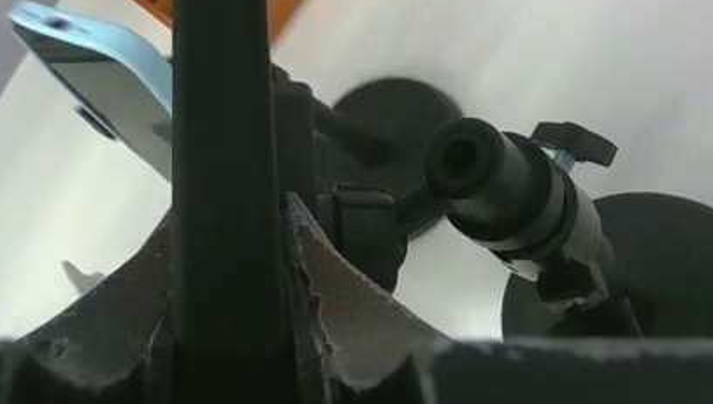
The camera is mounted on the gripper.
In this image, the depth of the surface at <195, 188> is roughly 9.5 cm.
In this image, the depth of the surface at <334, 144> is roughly 49.2 cm.
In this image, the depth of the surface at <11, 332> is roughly 64.6 cm.
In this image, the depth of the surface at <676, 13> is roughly 43.5 cm.
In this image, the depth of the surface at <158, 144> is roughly 31.9 cm.
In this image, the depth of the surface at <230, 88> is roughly 10.1 cm.
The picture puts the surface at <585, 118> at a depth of 44.4 cm.
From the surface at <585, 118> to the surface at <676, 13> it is 7.5 cm.
